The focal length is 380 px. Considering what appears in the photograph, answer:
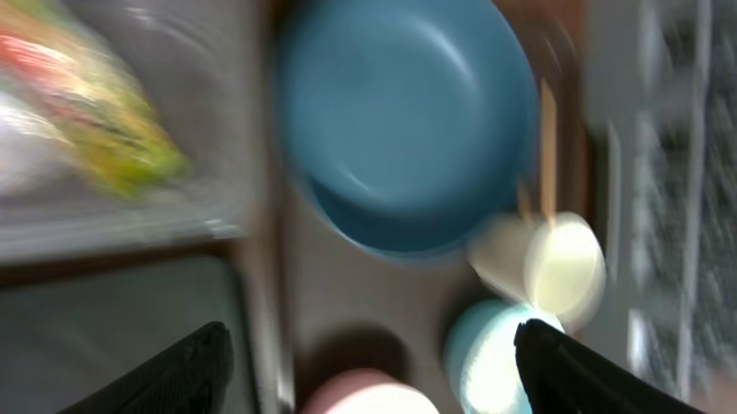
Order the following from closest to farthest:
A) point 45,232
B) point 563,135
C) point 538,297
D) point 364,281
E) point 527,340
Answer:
point 527,340 < point 45,232 < point 538,297 < point 364,281 < point 563,135

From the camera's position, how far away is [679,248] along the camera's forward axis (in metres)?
0.325

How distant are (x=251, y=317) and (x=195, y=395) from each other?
20.8 cm

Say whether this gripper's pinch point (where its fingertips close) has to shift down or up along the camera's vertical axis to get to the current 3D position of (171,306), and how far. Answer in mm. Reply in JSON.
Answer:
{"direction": "down", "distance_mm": 33}

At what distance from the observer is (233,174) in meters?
0.256

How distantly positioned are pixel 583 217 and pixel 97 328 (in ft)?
1.441

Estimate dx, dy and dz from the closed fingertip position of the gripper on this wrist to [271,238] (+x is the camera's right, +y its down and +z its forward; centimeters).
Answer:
(-7.3, -1.1, 18.0)

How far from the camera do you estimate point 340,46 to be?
280 millimetres

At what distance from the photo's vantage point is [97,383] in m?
0.240

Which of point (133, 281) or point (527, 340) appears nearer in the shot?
point (527, 340)

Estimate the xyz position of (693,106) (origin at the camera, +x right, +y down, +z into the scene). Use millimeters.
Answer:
(265, -83, 305)

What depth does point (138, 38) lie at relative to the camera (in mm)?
229

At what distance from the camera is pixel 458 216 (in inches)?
11.99

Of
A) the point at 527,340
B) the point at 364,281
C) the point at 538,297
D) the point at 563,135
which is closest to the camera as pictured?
the point at 527,340

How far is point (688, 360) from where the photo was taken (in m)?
0.328

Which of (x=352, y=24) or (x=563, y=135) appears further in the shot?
(x=563, y=135)

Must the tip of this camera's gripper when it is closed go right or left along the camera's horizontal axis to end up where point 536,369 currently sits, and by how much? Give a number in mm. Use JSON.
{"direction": "right", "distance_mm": 39}

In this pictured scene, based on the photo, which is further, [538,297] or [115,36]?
[538,297]

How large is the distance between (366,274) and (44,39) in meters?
0.243

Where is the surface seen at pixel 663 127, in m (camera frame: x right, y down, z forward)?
(0.259, -0.072, 0.328)

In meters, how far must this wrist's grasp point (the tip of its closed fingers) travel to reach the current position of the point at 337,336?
0.222

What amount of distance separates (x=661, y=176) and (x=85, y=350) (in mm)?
472

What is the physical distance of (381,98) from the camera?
0.978 ft

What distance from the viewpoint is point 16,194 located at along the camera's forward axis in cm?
20.8

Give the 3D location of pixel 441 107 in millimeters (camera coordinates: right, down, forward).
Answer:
(59, -85, 319)

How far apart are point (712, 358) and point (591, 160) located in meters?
0.222
